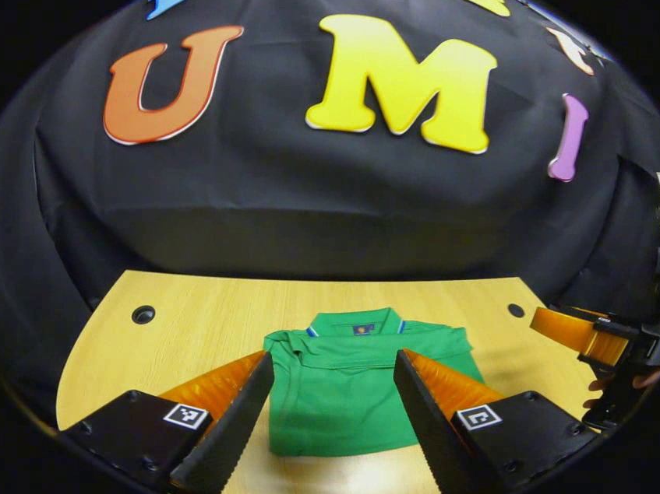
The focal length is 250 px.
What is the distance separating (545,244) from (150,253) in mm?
1017

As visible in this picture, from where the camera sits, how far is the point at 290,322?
1.336 ft

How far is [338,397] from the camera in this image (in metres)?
0.263

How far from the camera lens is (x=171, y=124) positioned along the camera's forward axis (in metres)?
0.312

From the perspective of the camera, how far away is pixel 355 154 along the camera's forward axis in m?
0.382

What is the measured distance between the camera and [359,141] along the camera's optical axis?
372 mm

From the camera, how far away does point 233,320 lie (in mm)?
395

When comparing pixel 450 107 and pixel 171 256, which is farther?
pixel 171 256

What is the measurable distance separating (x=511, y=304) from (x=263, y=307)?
556 millimetres

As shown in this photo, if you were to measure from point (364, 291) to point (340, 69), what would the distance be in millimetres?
471

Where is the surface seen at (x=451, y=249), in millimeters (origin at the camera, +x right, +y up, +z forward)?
(267, -4, 503)

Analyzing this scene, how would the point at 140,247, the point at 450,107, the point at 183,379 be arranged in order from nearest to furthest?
the point at 183,379 → the point at 450,107 → the point at 140,247

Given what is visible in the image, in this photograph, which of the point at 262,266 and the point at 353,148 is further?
the point at 262,266

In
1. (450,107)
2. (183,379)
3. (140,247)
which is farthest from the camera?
(140,247)

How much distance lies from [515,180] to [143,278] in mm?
852

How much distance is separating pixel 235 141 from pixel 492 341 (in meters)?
0.602

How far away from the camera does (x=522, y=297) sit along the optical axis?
1.611ft

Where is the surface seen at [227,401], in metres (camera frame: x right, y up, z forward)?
(-0.044, -0.072, 0.079)

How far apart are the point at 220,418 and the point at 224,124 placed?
421 mm

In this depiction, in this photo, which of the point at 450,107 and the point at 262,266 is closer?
the point at 450,107

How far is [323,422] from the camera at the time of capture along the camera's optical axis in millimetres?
229

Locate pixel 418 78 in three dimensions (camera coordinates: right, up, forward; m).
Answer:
(0.144, 0.328, 0.309)

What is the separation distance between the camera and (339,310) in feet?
1.461
